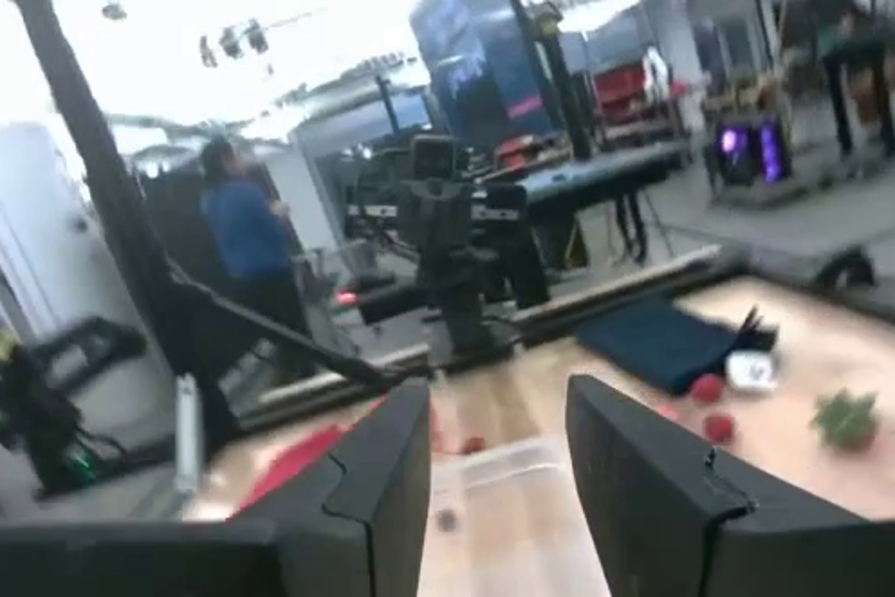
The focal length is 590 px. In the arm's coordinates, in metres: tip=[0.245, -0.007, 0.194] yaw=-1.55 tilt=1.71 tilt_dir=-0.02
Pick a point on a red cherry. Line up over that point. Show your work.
Red cherry: at (717, 422)
Where the gripper would land: below the picture
Offset right in the picture ≈ 0.147 m
Offset up in the picture ≈ 0.311 m
Picture right, in the arm's axes = (cos(yaw), sin(yaw)) = (cos(-1.55), sin(-1.55)) = (0.021, -1.000)
Picture up, in the arm's axes = (-sin(yaw), cos(yaw)) = (1.000, 0.021)
Move = offset right × picture right + offset up × picture up = 0.147 × (0.021, -1.000) + 0.311 × (1.000, 0.021) = (0.314, -0.140) m
New position = tip + move = (0.245, -0.007) + (0.314, -0.140) = (0.559, -0.147) m
Length of the move = √(0.314² + (-0.140)²) = 0.344 m
Lined up before the move (within 0.02 m)? 0.344 ≥ 0.02, so no
